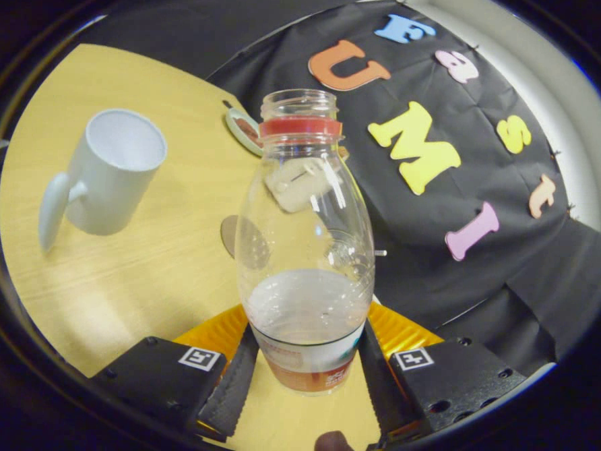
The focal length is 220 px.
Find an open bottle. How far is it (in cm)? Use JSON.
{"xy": [304, 235], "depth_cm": 8.3}
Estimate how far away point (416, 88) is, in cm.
70.8
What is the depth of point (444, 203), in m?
0.741
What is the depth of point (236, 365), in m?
0.071
